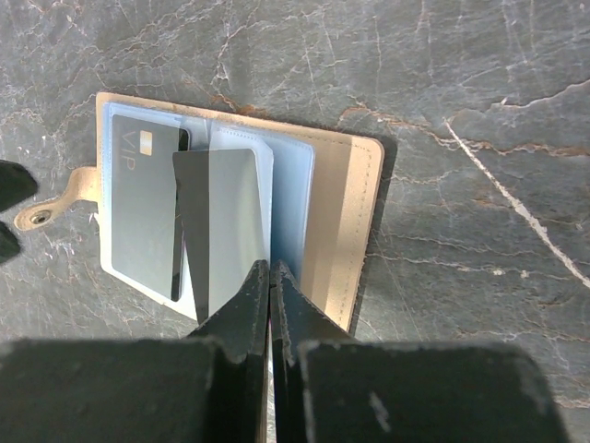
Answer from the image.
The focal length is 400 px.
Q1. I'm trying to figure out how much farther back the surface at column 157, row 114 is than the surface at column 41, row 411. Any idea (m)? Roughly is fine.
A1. 0.15 m

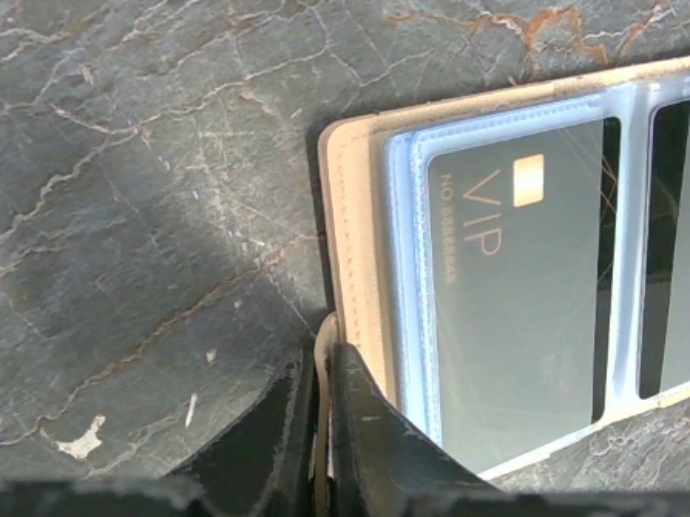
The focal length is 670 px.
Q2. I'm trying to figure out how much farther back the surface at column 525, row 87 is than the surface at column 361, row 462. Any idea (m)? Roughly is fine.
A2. 0.07 m

